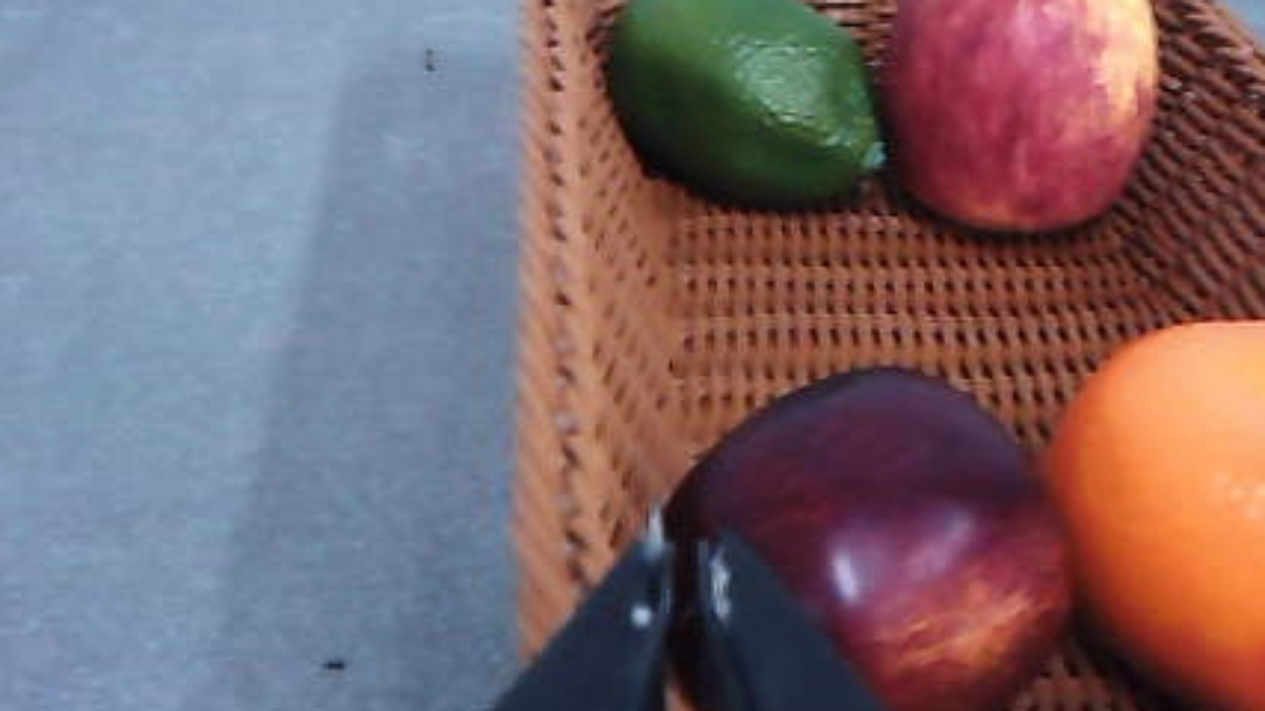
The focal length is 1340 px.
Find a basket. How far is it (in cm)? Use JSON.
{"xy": [676, 309], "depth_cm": 33.6}
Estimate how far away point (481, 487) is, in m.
0.295
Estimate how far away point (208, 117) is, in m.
0.415
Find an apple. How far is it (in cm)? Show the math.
Position in the image: (1020, 78)
Endpoints: (880, 86), (1154, 108)
Apparent size = √((1154 - 880)² + (108 - 86)²) = 275 px
True size ≈ 7.0 cm
Distance from the camera = focal length × true size / apparent size = 1340 × 7.0 / 275 = 34.1 cm
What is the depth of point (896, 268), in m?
0.357
